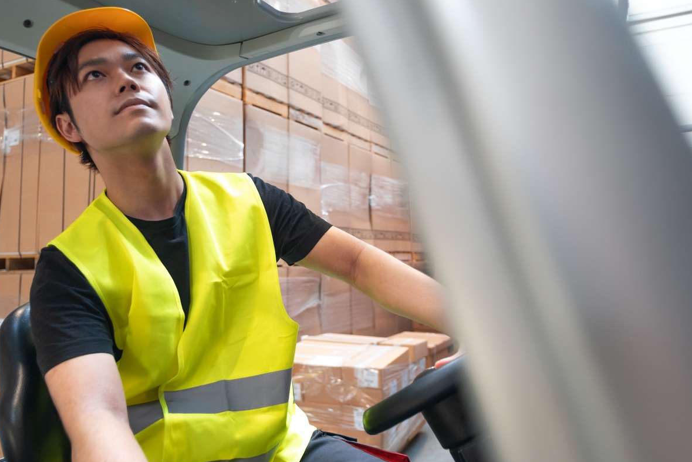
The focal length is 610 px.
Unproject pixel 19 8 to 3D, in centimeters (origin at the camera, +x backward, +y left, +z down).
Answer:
(-122, 69, -47)

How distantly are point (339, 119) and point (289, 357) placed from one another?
12.0ft

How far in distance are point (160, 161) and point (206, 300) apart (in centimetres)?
34

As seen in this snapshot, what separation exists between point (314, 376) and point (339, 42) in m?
2.43

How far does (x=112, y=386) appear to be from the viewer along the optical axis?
0.95 meters

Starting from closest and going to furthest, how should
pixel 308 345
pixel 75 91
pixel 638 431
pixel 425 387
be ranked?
pixel 638 431
pixel 425 387
pixel 75 91
pixel 308 345

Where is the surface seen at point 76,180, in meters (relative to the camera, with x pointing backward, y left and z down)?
(-2.95, 1.34, -0.25)

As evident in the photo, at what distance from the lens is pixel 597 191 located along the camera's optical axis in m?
0.23

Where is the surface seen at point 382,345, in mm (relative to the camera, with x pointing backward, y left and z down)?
(-3660, -206, 668)

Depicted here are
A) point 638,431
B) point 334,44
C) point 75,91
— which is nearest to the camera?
point 638,431

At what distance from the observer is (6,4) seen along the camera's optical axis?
1191 millimetres

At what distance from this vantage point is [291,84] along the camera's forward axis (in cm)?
398

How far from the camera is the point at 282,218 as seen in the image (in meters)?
1.43

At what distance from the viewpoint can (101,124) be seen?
126 centimetres

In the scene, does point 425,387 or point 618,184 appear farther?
point 425,387

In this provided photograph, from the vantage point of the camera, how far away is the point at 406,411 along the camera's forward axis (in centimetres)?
111

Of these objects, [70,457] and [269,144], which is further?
[269,144]

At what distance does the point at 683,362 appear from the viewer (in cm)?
22

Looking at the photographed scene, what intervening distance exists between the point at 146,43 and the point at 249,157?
6.75 ft

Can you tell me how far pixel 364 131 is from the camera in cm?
535

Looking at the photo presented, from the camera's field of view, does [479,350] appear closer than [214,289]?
Yes

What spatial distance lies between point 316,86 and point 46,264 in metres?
3.46

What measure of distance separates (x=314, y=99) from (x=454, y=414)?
3.44 meters
